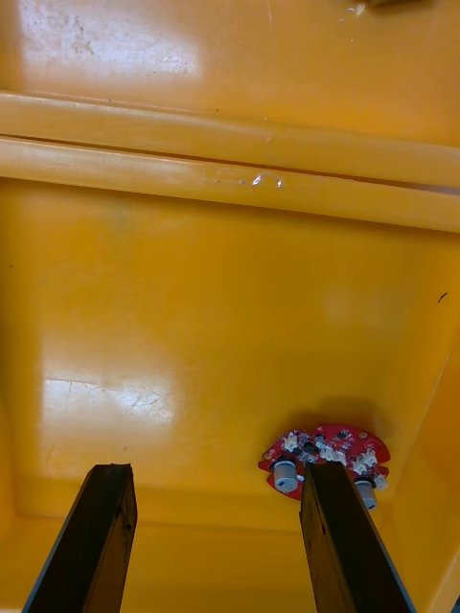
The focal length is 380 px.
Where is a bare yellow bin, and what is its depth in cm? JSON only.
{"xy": [184, 243], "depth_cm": 22.3}
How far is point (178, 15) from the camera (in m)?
0.183
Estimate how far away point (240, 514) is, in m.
0.306
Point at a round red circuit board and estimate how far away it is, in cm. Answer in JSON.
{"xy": [363, 454], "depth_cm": 26.5}
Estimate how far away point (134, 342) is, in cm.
24.7
